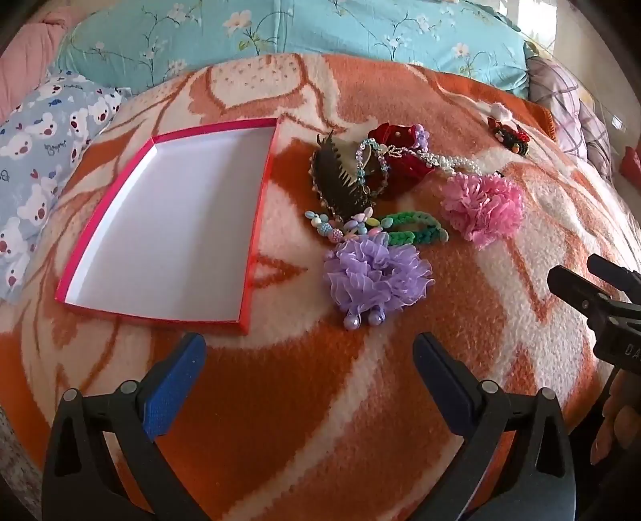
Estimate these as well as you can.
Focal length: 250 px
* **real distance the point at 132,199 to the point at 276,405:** 298 millimetres
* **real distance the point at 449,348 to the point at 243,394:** 146 millimetres
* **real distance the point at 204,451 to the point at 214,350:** 77 millimetres
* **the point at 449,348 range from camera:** 147 millimetres
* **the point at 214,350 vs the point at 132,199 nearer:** the point at 214,350
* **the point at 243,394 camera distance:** 146 millimetres
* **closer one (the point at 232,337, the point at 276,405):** the point at 276,405
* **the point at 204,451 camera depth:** 119 millimetres
